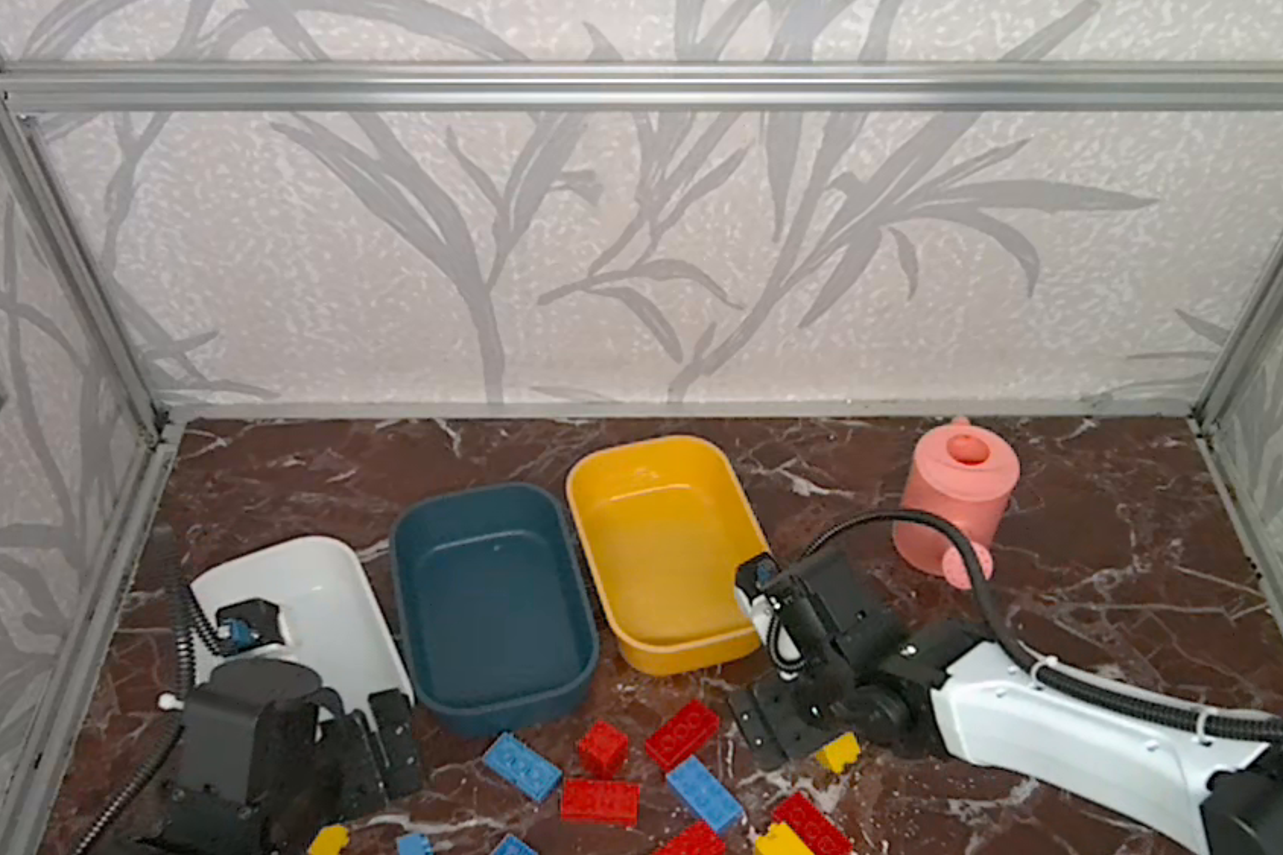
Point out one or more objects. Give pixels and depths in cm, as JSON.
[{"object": "blue lego brick", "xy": [719, 808], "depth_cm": 91.6}, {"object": "blue lego brick", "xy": [513, 759], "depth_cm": 96.2}, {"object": "small red lego brick", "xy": [604, 744], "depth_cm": 93.8}, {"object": "red lego brick", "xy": [680, 734], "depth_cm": 96.7}, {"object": "red lego brick", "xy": [607, 800], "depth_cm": 92.5}, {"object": "teal plastic bin", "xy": [490, 583], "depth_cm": 111.2}]
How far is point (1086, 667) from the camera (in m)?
1.03
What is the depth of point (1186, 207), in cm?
108.8
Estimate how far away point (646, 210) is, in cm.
108.7
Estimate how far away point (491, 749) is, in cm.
96.8
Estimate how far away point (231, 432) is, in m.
1.22
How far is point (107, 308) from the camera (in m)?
1.13
